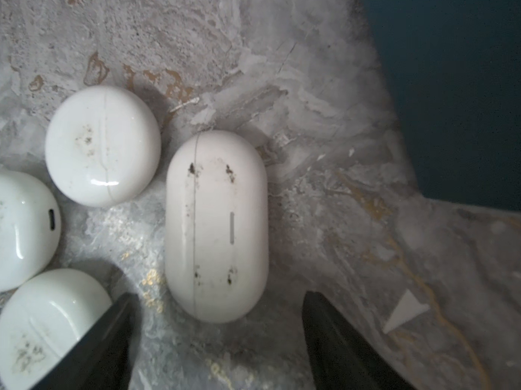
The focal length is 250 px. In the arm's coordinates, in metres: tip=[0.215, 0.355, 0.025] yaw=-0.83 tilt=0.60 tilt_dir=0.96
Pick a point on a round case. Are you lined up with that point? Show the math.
Round case: pixel (50, 325)
Where the gripper would land if it went straight down: (225, 305)
Gap right in the image ≈ -0.068 m
Gap up in the image ≈ -0.009 m
Image right, in the arm's axes = (cos(yaw), sin(yaw)) = (cos(-0.83), sin(-0.83)) = (0.675, -0.738)
Image up, in the arm's axes = (-sin(yaw), cos(yaw)) = (0.738, 0.675)
Move = gap right * image right + gap up * image up = -0.068 * (0.675, -0.738) + (-0.009) * (0.738, 0.675) = (-0.053, 0.044) m
New position = tip + move = (0.215, 0.355) + (-0.053, 0.044) = (0.162, 0.399) m
Length of the move = sqrt((-0.053)^2 + 0.044^2) = 0.069 m
Lined up (within 0.02 m)? 0.069 >= 0.02, so no
